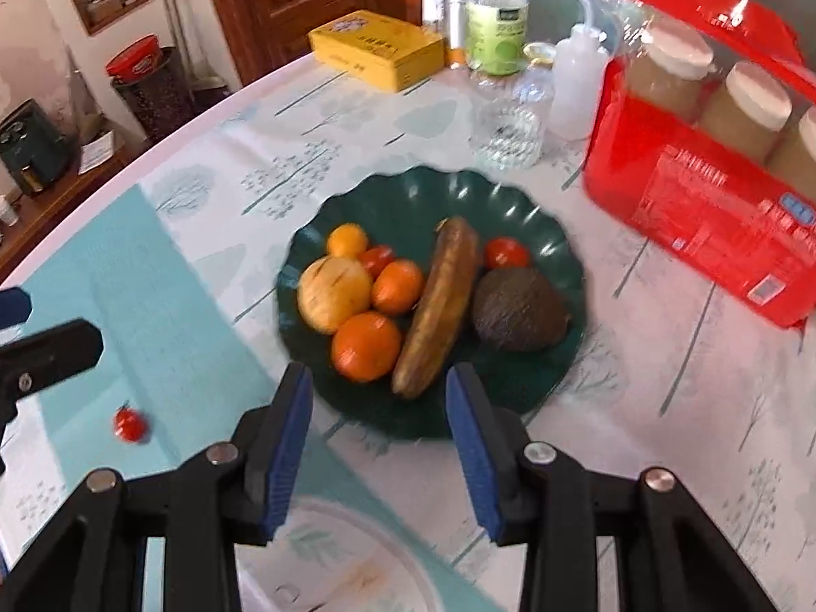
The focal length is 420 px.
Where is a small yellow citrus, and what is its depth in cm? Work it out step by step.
Pixel: (348, 241)
Endpoints: (327, 238), (368, 242)
Span in the image = √((368 - 327)² + (242 - 238)²) = 41 px
True span ≈ 3.4 cm
Depth = focal length × true span / span in the image = 420 × 3.4 / 41 = 34.8 cm
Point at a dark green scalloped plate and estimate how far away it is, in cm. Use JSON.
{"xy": [528, 205], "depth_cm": 34.3}
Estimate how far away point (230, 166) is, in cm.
45.4
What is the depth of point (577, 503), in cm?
6.1
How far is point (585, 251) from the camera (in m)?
0.34
